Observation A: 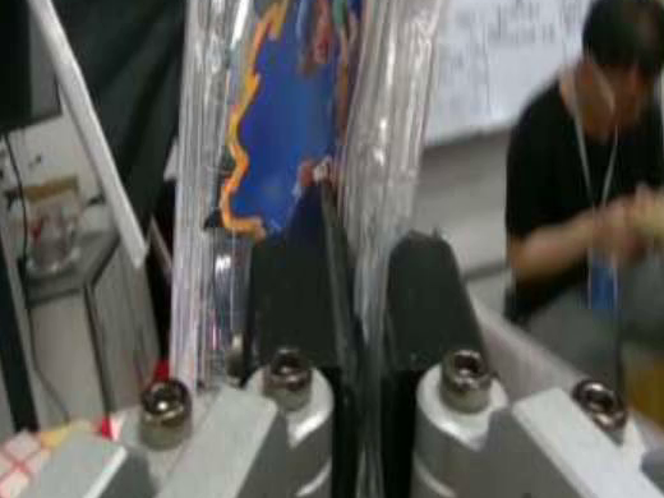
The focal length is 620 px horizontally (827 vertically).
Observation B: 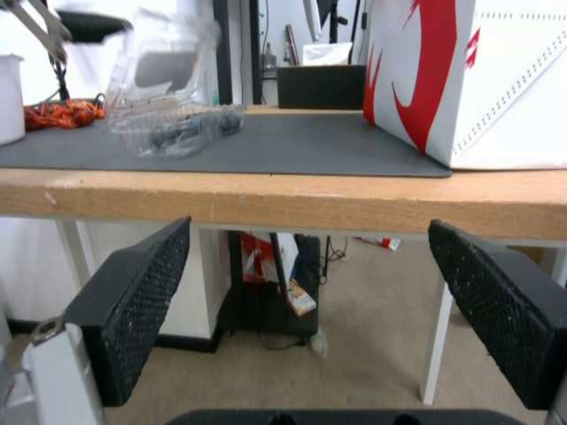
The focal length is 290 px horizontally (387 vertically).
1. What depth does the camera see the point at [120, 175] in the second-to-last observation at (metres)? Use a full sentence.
The point at [120, 175] in the second-to-last observation sits about 1.17 m away.
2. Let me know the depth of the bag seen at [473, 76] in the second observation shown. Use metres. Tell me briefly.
Depth: 0.24 m.
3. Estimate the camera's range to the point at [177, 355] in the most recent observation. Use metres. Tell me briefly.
Depth: 1.16 m.
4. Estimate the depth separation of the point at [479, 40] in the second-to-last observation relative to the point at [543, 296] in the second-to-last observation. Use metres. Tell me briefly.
Roughly 0.79 m farther from the camera.
